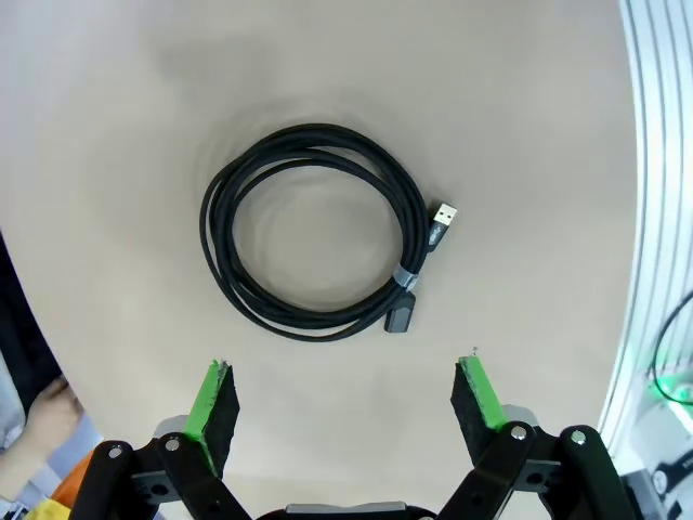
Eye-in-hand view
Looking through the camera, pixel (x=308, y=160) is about 23.7 cm away.
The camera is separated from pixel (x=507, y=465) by 8.3 cm.
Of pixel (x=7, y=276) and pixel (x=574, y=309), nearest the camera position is pixel (x=574, y=309).
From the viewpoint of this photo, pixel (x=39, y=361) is 48.3 cm away.
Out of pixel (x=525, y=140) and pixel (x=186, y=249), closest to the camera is pixel (x=525, y=140).
